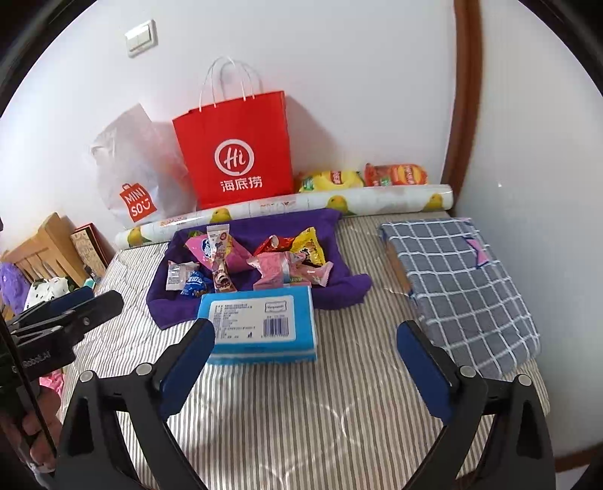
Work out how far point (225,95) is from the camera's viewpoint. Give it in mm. 422 mm
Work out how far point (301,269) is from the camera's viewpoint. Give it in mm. 370 mm
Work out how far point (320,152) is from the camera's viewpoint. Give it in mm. 558 mm
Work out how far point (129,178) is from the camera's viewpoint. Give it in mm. 388 mm
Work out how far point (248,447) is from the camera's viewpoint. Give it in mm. 205 mm
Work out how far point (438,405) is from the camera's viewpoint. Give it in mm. 61 mm
